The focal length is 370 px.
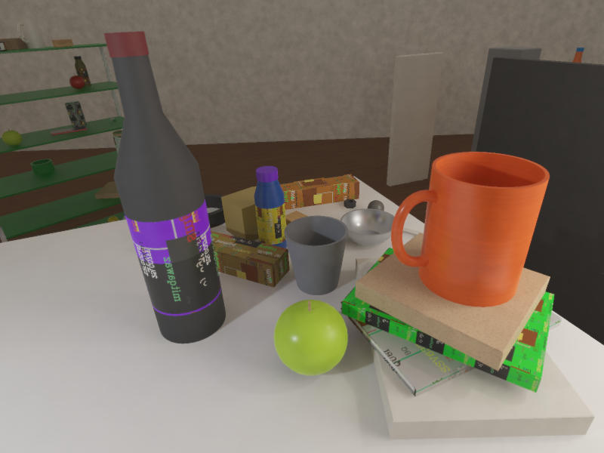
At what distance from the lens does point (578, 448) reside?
29.3 centimetres

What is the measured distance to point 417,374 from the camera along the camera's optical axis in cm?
32.0

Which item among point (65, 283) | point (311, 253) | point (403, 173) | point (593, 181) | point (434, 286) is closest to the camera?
point (434, 286)

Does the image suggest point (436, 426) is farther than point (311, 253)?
No

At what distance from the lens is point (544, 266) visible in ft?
2.699

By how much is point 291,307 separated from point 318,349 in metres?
0.049

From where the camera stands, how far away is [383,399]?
1.087 feet

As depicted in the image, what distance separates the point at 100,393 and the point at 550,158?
85.5 cm

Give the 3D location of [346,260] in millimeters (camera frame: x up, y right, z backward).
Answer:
(-48, 64, -537)

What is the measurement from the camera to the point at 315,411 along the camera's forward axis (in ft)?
1.083

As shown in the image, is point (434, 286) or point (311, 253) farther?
point (311, 253)

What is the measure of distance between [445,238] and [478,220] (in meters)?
0.034

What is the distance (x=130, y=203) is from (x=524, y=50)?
152.5cm

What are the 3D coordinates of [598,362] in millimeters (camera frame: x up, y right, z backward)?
(-132, 288, -363)

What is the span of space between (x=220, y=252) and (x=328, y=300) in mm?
159

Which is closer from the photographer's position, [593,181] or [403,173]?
[593,181]

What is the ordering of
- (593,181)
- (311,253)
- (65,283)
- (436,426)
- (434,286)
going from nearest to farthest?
(436,426), (434,286), (311,253), (65,283), (593,181)

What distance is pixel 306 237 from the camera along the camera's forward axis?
0.495m

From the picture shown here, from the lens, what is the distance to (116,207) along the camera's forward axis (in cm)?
237.2

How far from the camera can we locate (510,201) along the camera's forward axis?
28.6 centimetres

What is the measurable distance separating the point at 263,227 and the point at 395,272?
0.733 ft

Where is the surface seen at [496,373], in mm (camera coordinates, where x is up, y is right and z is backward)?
(-123, 162, -313)

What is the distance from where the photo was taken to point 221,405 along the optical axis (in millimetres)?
340
